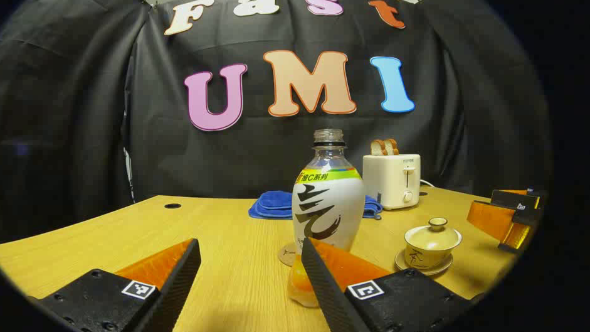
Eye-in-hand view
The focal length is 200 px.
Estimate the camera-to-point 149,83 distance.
25.4 inches
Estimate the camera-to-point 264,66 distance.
27.7 inches
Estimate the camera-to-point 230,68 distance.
27.1 inches
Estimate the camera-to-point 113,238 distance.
10.0 inches
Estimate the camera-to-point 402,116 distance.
30.7 inches
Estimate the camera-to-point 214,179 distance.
28.6 inches
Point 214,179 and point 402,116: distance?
33.7 inches
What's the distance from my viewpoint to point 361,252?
11.7 inches
